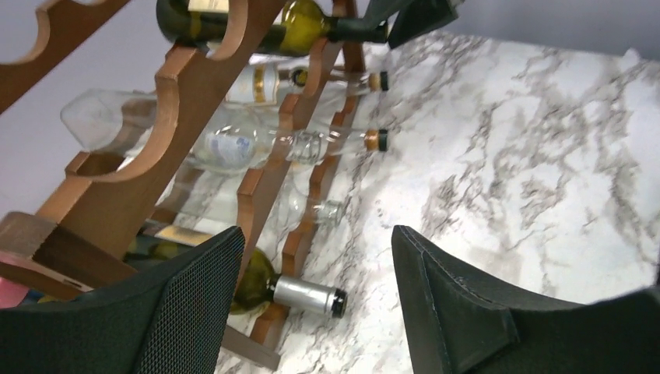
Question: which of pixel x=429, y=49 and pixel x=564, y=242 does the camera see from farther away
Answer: Pixel x=429, y=49

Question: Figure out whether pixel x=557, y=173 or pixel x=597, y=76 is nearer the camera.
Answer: Pixel x=557, y=173

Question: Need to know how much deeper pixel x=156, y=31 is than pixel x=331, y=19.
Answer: Around 0.179m

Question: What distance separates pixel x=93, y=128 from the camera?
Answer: Around 0.346m

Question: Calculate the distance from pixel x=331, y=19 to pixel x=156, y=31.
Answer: Around 0.360m

